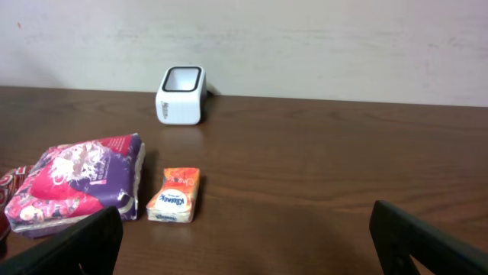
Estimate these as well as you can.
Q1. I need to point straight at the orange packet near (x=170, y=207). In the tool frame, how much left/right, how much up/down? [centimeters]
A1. Left by 8.1 cm; down by 11.7 cm.

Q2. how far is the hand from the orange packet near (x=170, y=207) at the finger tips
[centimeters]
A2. Around 20.6 cm.

